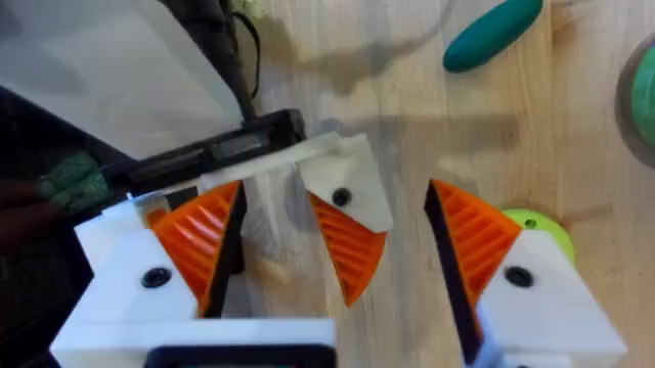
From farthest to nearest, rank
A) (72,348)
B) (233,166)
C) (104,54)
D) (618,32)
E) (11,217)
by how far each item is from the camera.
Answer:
(11,217) → (618,32) → (233,166) → (104,54) → (72,348)

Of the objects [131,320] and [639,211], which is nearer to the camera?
[131,320]

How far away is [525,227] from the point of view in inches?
13.40

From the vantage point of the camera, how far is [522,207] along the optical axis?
1.159 feet

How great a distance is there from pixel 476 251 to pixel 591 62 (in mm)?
284

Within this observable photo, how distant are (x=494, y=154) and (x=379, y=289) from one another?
0.583 ft

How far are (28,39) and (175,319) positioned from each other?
0.302 ft

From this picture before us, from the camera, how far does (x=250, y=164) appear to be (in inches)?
7.29

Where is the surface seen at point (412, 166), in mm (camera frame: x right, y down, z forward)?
(78, -12, 363)

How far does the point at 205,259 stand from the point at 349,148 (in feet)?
0.301

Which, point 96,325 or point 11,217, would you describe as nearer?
point 96,325

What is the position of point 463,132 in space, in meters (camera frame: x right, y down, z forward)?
(0.123, -0.043, 0.351)

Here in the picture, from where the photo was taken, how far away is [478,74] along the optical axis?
34.0 cm

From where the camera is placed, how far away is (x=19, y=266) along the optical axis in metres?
1.292

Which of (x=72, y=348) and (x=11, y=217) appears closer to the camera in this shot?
(x=72, y=348)

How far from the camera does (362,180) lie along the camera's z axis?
7.71 inches

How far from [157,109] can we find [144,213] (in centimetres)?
8.9

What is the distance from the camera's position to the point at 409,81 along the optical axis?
0.351 metres

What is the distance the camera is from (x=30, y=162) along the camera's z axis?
1.444 metres

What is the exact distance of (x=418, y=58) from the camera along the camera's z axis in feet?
1.135

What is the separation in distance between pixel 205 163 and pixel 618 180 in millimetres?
354

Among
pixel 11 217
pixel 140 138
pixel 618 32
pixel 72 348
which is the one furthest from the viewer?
pixel 11 217

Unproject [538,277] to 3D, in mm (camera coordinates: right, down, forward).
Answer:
(66, 32, 120)
